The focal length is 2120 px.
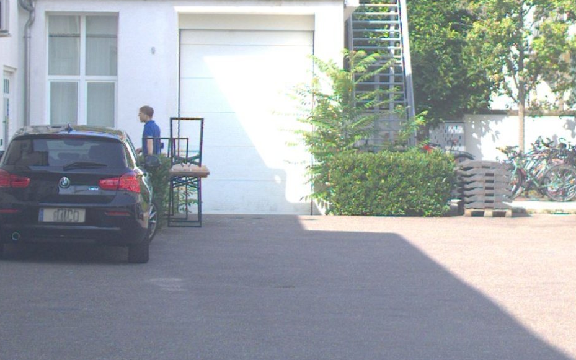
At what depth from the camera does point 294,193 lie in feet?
127

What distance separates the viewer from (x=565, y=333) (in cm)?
1619

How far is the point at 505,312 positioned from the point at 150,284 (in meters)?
4.04

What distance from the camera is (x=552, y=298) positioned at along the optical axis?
61.8ft

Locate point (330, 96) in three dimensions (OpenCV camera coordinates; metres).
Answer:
(0.74, -1.45, 36.94)

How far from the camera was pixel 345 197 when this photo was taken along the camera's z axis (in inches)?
1483

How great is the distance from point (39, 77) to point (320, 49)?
5.10 metres

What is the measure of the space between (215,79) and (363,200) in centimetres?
430

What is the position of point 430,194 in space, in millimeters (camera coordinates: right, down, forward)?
(2408, 236, 35889)

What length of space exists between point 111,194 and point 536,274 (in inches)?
183

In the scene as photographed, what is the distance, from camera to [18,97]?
115 ft

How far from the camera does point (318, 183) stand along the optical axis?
38.6 m

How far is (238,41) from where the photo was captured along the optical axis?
126 ft

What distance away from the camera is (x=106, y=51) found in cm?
3839

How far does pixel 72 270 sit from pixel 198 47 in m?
17.6

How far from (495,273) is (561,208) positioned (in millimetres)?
17127

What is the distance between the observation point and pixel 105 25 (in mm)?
38242

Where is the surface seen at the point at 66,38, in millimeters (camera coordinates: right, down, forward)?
(-3990, -2533, 38105)

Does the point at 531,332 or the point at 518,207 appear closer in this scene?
the point at 531,332
